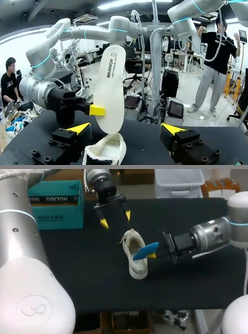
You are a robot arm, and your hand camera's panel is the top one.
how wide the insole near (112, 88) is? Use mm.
I'd put it at 74 millimetres.
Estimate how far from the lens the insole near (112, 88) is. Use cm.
24.9 centimetres.
